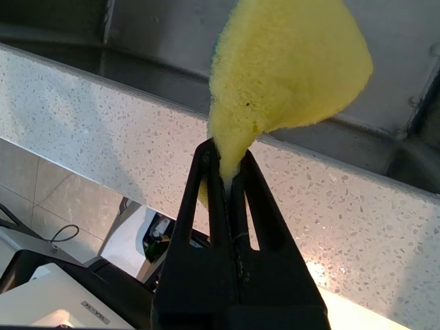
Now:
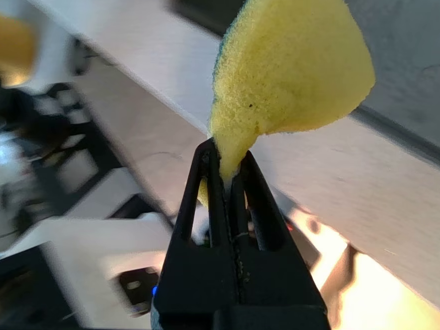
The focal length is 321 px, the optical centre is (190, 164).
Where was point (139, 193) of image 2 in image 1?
[28, 247]
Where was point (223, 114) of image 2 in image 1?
moved
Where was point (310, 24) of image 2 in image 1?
moved
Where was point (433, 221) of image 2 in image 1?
[305, 208]
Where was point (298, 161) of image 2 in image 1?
[165, 178]
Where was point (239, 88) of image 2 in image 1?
moved
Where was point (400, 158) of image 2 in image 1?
[258, 152]
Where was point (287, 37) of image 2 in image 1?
moved
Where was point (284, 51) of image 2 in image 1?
moved
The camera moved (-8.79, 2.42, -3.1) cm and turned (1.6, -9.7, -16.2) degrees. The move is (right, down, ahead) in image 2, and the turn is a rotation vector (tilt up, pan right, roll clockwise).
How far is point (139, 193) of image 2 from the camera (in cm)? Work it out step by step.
In image 1: (28, 247)
Lens distortion: small
Corrected for the turn = (28, 247) rotated by (-1.6, 9.7, 16.2) degrees = (74, 212)
Shift in x = 74 - 139 = -65 px
Pixels from centre = 74 - 190 = -116 px
Depth = (focal length * move right - pixels from centre * move ahead) / shift = (321 * (-8.79) - (-116) * (-3.1)) / (-65) = (-2821.59 - 359.6) / (-65) = -3181.19 / (-65) = 48.9 cm
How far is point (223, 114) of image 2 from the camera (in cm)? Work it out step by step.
In image 1: it moved, so can't triangulate
Depth by eye: about 10.6 cm
